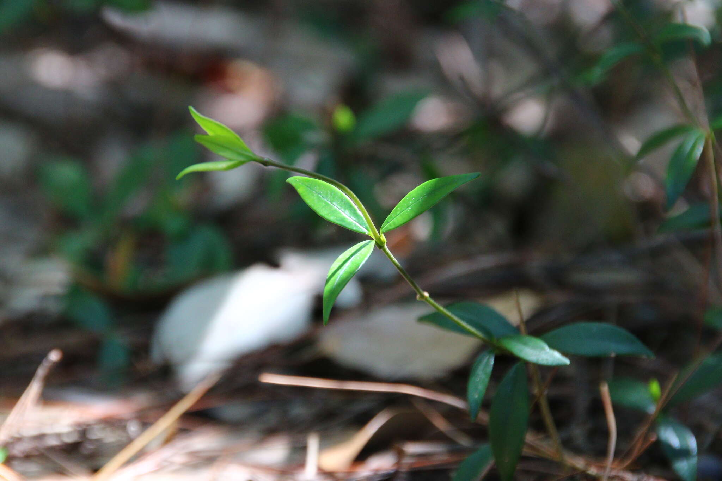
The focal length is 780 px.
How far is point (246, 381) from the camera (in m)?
0.33
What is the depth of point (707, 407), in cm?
28.3
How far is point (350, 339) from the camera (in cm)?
32.5
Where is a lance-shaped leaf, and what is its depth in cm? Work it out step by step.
Location: (595, 339)
Edges: (542, 335), (653, 354)
Size in the image = sqrt((653 - 542)**2 + (354 - 335)**2) = 113 px
Actual size ~ 3.3 cm
Depth = focal length * actual size / size in the image = 780 * 3.3 / 113 = 22.8 cm
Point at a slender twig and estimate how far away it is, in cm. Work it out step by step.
Location: (542, 393)
Edges: (514, 289), (562, 465)
Size in the image = sqrt((562 - 514)**2 + (465 - 289)**2) = 182 px
Actual size ~ 5.6 cm
Depth = focal length * actual size / size in the image = 780 * 5.6 / 182 = 24.0 cm
